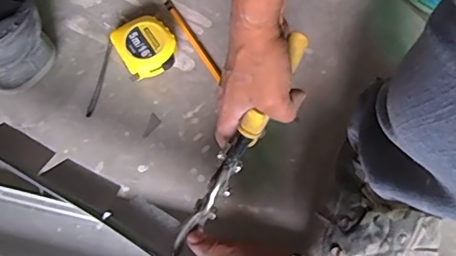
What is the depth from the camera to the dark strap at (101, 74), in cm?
59.0
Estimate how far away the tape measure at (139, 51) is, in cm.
59.5
